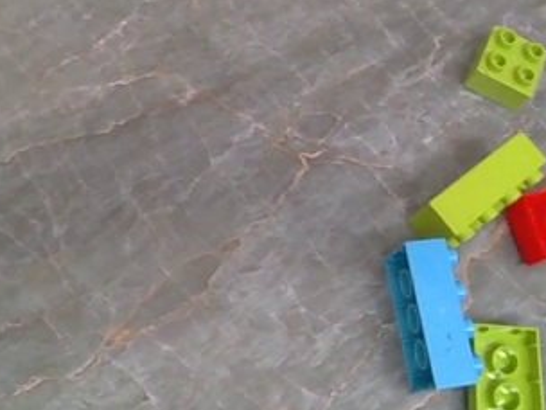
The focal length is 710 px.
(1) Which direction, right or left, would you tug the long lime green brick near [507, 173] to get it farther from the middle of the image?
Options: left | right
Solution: right
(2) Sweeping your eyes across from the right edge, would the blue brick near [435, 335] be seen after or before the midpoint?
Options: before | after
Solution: before
